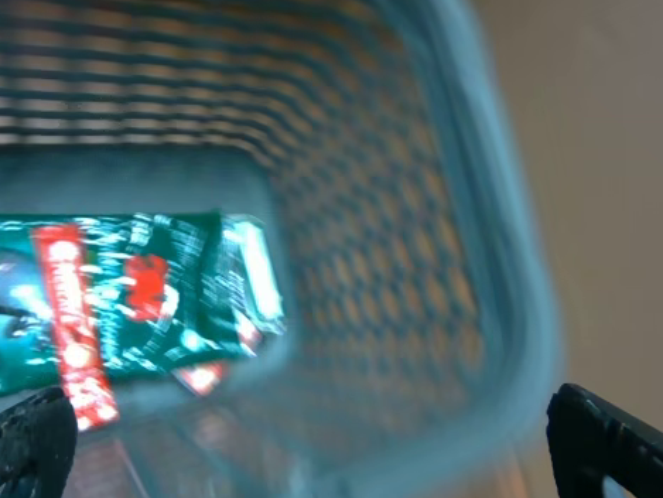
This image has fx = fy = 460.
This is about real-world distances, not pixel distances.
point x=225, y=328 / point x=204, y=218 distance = 3.9 inches
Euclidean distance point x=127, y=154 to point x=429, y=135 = 10.3 inches
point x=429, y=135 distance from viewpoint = 11.7 inches
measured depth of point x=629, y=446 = 2.9 inches
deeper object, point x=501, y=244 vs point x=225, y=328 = Point x=225, y=328
